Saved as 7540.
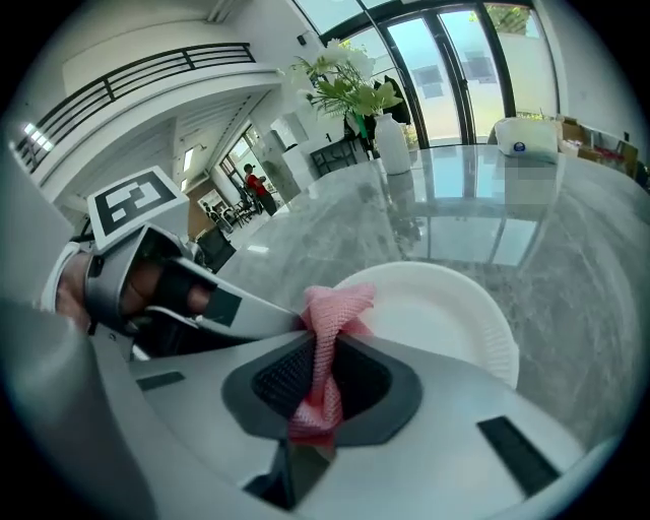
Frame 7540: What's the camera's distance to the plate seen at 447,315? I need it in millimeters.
Seen from the camera, the plate seen at 447,315 lies at a depth of 88 millimeters.
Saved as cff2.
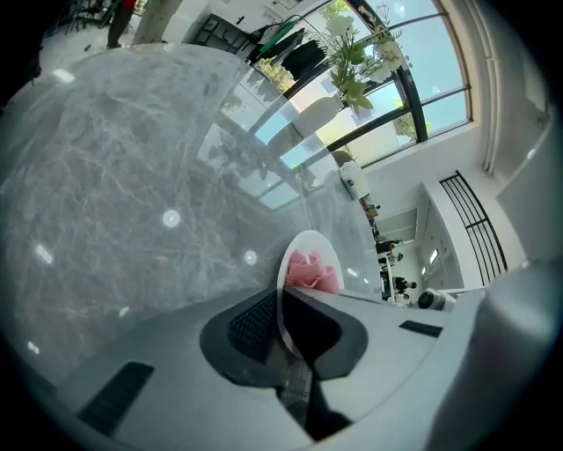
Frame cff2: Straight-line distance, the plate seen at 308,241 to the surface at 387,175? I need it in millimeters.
distance from the plate seen at 308,241 to the surface at 387,175 is roughly 3887 millimeters
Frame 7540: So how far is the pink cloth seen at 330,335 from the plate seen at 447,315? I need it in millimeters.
The 3D distance between the pink cloth seen at 330,335 and the plate seen at 447,315 comes to 85 millimeters.
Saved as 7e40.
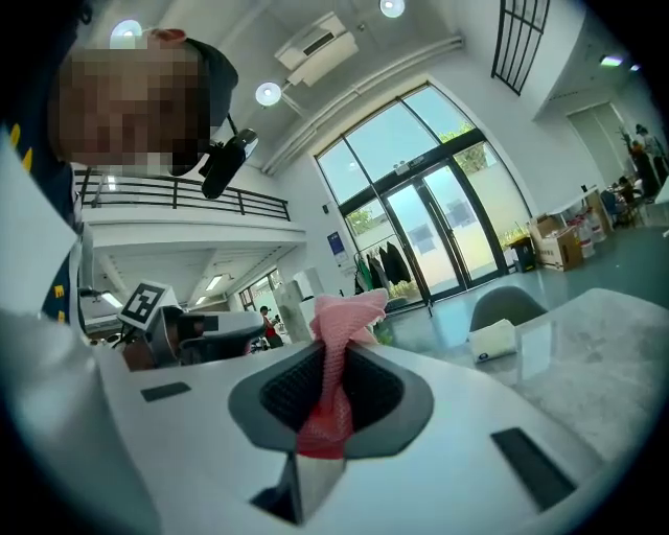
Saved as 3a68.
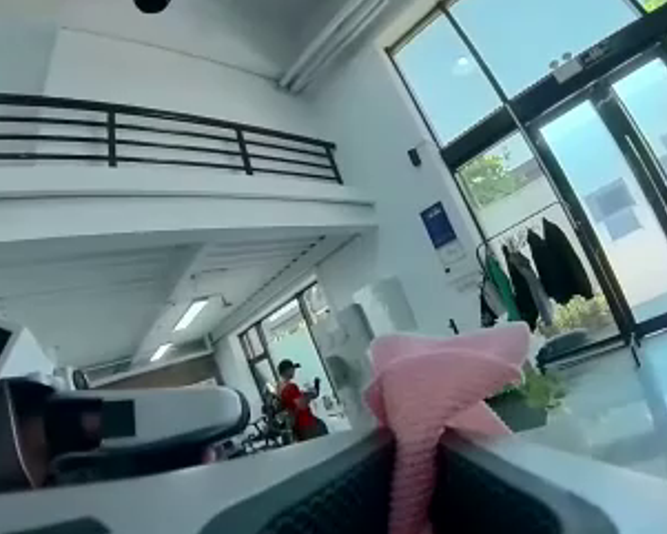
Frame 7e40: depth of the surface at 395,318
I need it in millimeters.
The depth of the surface at 395,318 is 2910 millimeters.
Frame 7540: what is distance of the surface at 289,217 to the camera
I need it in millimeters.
From the lens, the surface at 289,217 is about 373 millimeters away.
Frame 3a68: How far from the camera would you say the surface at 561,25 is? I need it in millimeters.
The range from the camera to the surface at 561,25 is 2384 millimeters.
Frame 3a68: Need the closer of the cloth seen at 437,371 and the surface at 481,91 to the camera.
Between the cloth seen at 437,371 and the surface at 481,91, the one that comes first in depth is the cloth seen at 437,371.
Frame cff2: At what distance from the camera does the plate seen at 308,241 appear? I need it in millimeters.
From the lens, the plate seen at 308,241 is about 154 millimeters away.
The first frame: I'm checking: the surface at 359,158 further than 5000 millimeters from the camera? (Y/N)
N
